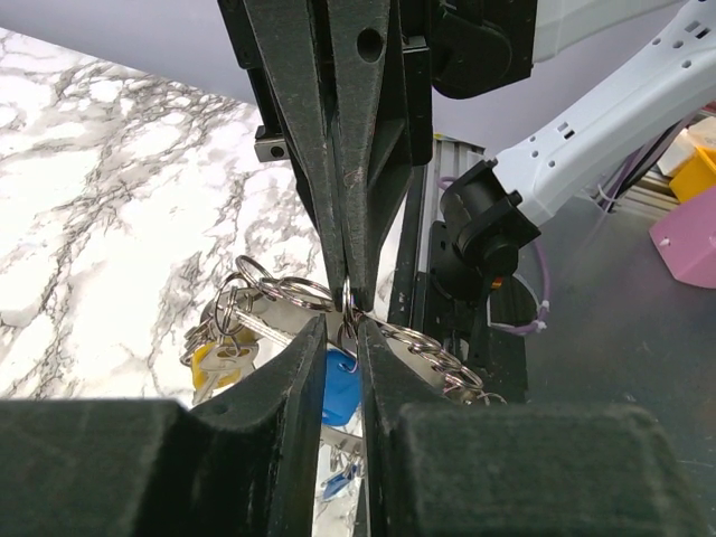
Question: Give me the depth of point (196, 18). Tell me briefly.
Answer: About 61.0 centimeters from the camera.

Question: distance camera point (122, 201)
Answer in a sentence.
Answer: It's about 47.3 centimeters away.

Question: For this image, determine the depth of point (691, 181). Tell me briefly.
Answer: Roughly 75.2 centimeters.

Question: From where this photo was taken, how far away is point (661, 389)? Answer in a sentence.
Answer: Point (661, 389) sits about 48.3 centimeters away.

Question: the depth at point (129, 109)? Tell me briefly.
Answer: 57.5 centimeters, roughly.

